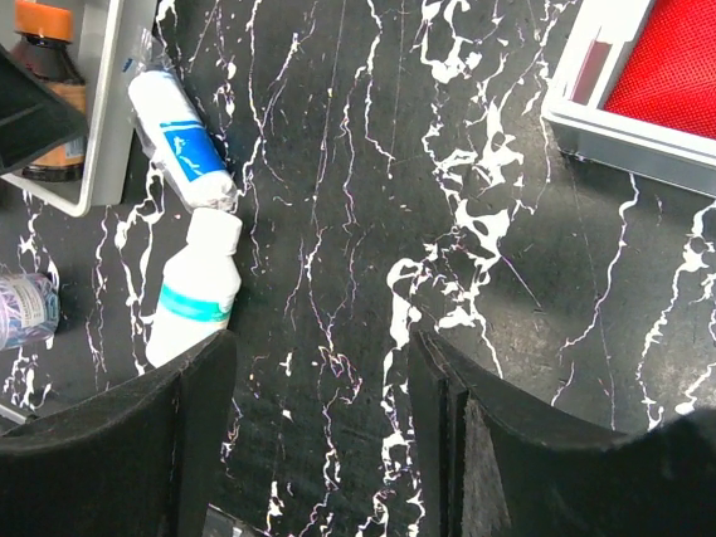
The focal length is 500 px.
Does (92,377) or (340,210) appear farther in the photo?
(92,377)

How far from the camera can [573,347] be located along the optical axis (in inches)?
9.59

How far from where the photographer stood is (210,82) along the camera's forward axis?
309 mm

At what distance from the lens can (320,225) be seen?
0.956ft

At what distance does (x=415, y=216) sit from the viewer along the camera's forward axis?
267 mm

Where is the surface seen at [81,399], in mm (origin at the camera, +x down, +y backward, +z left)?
(109, -402, 231)

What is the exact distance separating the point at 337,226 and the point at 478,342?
10.2 centimetres

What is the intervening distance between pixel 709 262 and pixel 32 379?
1.644ft

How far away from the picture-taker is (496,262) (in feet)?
0.832

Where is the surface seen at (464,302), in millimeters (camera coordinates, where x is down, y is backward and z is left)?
(18, -262, -56)

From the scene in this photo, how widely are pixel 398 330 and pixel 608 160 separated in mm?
136

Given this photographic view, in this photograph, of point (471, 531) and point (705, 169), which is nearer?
point (471, 531)

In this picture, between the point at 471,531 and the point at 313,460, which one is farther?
the point at 313,460

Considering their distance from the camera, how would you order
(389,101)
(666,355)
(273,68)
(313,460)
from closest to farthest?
(666,355), (389,101), (273,68), (313,460)

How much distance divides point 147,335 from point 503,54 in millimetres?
297

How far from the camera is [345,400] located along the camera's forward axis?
0.983 feet

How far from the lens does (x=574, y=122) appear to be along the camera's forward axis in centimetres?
12.5

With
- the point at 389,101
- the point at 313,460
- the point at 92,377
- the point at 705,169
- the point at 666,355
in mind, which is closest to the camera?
the point at 705,169

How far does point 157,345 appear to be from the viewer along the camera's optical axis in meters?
0.296

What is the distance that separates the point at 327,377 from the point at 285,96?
0.557 feet

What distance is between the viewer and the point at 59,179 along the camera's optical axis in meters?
0.324

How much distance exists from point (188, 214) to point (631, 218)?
260 mm

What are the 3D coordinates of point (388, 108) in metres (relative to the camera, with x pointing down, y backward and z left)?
(-0.085, -0.266, -0.016)
